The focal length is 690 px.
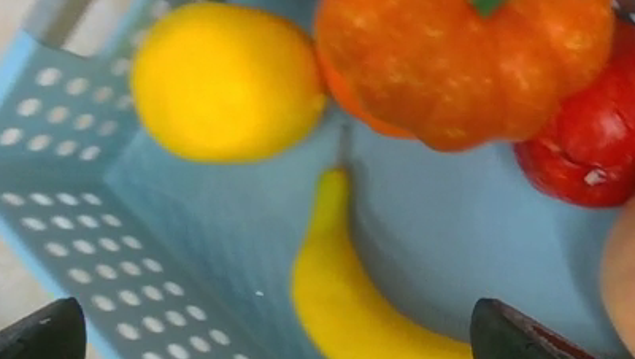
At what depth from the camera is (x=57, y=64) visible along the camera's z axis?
266 mm

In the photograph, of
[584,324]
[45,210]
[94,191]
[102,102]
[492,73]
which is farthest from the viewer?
[94,191]

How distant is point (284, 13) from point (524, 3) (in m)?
0.148

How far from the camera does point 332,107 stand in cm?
29.7

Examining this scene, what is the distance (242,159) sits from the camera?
0.262 m

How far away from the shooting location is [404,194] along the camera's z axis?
28.4 cm

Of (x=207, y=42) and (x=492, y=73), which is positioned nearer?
(x=492, y=73)

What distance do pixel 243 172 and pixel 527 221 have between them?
0.124 meters

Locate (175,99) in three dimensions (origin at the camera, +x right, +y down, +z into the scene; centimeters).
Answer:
(-5.3, -3.0, 25.7)

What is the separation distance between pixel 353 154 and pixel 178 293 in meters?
0.095

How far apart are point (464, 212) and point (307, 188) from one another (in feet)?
0.223

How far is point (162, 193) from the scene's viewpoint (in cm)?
32.5

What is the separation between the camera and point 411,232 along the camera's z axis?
0.282 meters

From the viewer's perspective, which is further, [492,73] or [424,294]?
[424,294]

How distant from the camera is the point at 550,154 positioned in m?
0.220

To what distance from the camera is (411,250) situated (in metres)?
0.281

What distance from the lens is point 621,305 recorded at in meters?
0.211

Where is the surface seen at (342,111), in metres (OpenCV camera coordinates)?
(0.010, -0.028, 0.296)

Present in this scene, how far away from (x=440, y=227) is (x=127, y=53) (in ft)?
0.489

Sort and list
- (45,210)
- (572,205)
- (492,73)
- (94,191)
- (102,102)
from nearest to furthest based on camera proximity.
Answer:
1. (492,73)
2. (572,205)
3. (45,210)
4. (102,102)
5. (94,191)

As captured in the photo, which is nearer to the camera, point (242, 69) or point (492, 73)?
point (492, 73)

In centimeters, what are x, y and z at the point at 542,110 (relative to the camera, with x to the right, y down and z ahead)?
(5.9, -1.8, 18.4)

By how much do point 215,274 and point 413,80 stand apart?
166 millimetres
